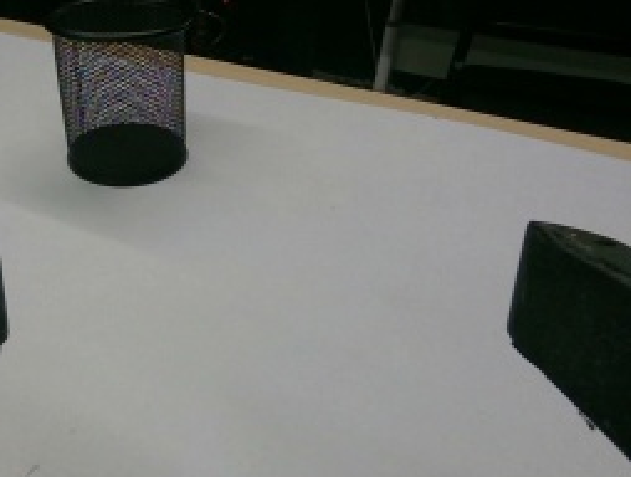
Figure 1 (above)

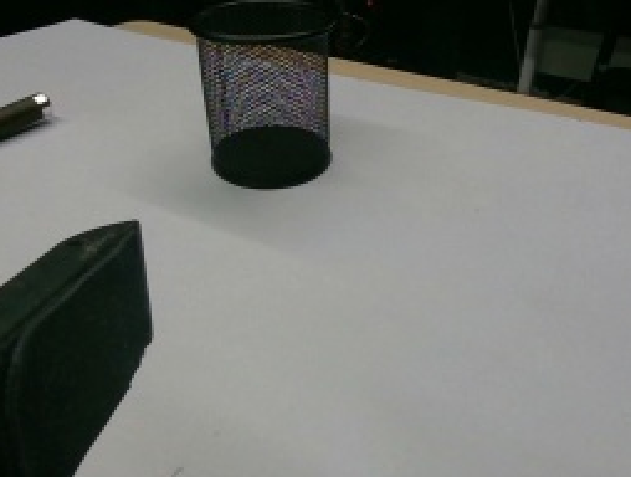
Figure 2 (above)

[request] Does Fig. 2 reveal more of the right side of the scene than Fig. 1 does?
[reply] no
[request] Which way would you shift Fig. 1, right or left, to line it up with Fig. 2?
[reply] right
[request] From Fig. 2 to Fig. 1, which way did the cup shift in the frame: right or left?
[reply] left
